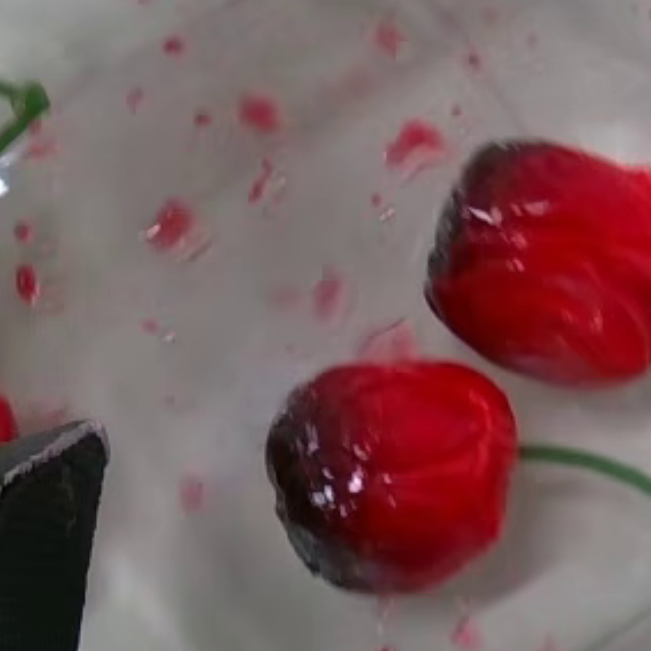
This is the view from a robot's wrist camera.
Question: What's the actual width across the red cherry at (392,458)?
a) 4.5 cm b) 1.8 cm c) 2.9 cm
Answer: c

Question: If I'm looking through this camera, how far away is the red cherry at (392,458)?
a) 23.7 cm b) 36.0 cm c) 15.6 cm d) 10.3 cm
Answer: d

